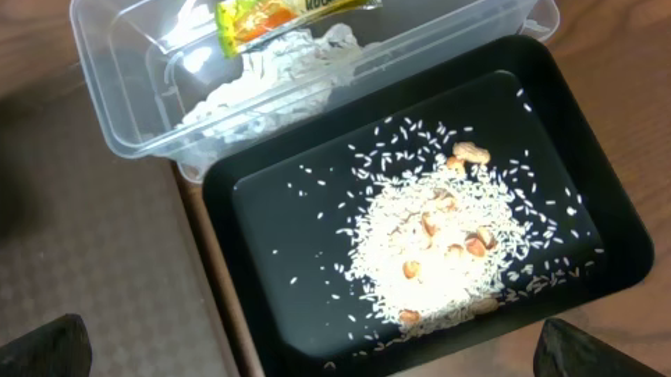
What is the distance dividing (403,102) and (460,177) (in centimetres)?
7.4

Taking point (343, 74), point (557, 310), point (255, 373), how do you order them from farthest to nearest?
1. point (255, 373)
2. point (557, 310)
3. point (343, 74)

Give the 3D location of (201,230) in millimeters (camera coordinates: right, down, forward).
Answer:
(-113, 35, 373)

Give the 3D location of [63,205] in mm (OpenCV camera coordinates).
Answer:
(-244, 15, 387)

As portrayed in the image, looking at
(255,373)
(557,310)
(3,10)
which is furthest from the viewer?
(3,10)

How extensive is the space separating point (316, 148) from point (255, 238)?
0.089 meters

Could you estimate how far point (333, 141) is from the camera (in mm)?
371

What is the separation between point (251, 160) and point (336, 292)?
0.125 meters

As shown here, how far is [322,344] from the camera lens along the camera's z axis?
0.348 metres

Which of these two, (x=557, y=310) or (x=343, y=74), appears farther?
(x=557, y=310)

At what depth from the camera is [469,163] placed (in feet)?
1.171

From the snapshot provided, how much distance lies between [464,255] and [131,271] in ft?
0.893

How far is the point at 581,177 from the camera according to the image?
0.341 metres

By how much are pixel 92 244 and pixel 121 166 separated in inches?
2.85

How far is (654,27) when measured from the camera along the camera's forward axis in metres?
0.363

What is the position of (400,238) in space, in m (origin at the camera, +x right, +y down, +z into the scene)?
(0.049, 0.039, 0.352)

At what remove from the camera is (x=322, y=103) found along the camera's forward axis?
339 mm

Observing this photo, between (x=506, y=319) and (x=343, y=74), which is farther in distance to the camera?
(x=506, y=319)

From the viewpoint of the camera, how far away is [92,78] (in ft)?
0.945

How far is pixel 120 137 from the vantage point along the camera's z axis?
11.04 inches

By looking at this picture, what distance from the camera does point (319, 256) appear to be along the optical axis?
1.173 feet

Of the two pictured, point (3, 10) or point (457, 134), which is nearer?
point (457, 134)

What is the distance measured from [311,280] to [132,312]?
0.155 m
